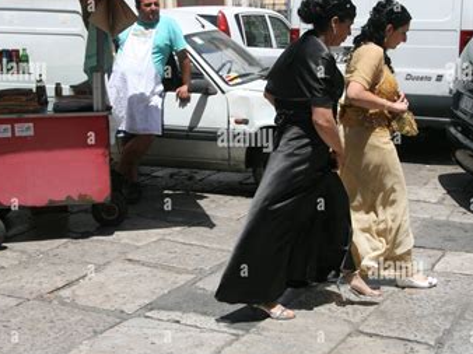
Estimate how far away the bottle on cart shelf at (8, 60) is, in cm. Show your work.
Opposite edges: (8, 49), (8, 74)
True size ≈ 21.0 cm
Size in pixels = 74 - 49 = 25 px
Focal length ≈ 740 px
Distance from the camera = focal length * true size / size in pixels = 740 * 21.0 / 25 = 621.6 cm
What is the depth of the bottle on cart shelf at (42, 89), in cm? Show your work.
Opposite edges: (38, 74), (44, 110)
True size ≈ 31.0 cm
Size in pixels = sqrt((44 - 38)^2 + (110 - 74)^2) = 36 px
Distance from the camera = focal length * true size / size in pixels = 740 * 31.0 / 36 = 637.2 cm
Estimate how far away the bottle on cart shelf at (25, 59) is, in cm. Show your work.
Opposite edges: (24, 48), (24, 74)
True size ≈ 22.2 cm
Size in pixels = 74 - 48 = 26 px
Distance from the camera = focal length * true size / size in pixels = 740 * 22.2 / 26 = 631.8 cm
